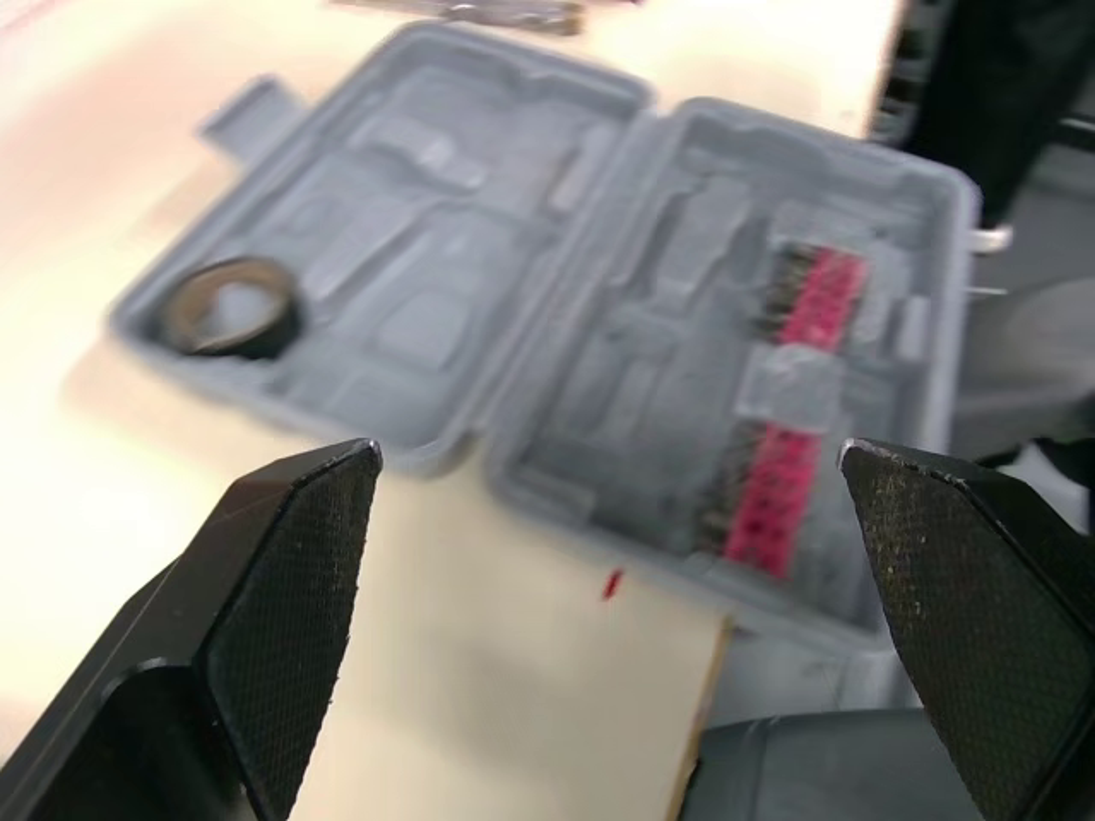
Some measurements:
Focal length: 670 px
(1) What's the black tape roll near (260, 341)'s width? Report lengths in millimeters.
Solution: 44
